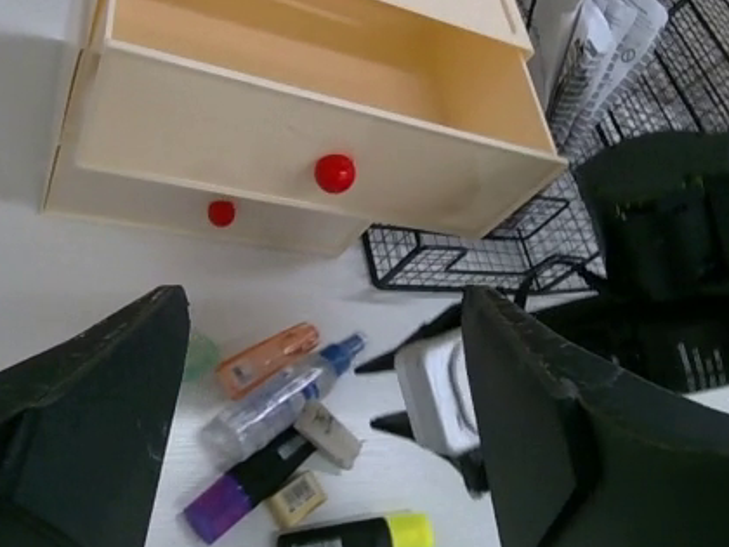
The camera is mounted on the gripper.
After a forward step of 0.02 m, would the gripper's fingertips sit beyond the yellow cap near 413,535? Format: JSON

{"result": false}

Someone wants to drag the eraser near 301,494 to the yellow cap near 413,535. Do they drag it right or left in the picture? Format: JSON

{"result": "right"}

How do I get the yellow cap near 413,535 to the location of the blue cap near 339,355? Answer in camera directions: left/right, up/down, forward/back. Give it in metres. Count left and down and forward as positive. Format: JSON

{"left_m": 0.049, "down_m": -0.110, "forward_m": 0.038}

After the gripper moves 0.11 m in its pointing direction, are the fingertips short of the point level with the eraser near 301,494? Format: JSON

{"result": false}

